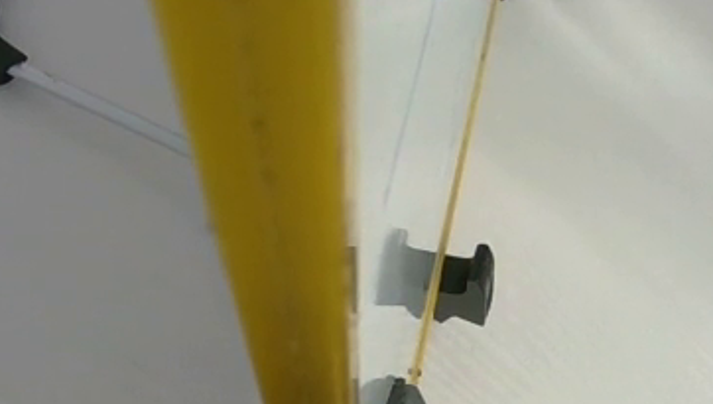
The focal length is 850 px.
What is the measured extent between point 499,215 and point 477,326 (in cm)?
4.6

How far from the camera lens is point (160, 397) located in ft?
0.720

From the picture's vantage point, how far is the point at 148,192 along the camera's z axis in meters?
0.240

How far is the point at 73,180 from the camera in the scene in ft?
0.750

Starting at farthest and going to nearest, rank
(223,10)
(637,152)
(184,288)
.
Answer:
1. (637,152)
2. (184,288)
3. (223,10)

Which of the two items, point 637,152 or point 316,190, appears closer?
point 316,190

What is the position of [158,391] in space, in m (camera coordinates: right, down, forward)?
(-0.052, 0.050, 0.220)

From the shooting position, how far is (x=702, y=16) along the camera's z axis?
44.3 centimetres

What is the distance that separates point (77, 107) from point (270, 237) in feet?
0.631

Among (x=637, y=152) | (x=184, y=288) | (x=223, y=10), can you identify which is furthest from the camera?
(x=637, y=152)

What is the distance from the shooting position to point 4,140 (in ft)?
0.729

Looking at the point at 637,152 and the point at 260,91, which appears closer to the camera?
the point at 260,91

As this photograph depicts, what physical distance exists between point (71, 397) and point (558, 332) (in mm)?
176

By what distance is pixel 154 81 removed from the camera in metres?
0.254

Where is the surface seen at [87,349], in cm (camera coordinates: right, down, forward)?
(-6.9, 3.8, 21.4)

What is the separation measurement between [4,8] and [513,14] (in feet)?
0.657

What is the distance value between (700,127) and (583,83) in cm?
7.8

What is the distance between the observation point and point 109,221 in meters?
0.230

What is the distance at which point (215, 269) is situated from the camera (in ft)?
0.794

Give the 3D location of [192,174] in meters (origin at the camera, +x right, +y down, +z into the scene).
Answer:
(-0.048, -0.008, 0.249)

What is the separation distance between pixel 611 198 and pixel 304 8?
320 millimetres

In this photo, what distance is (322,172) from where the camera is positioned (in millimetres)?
58
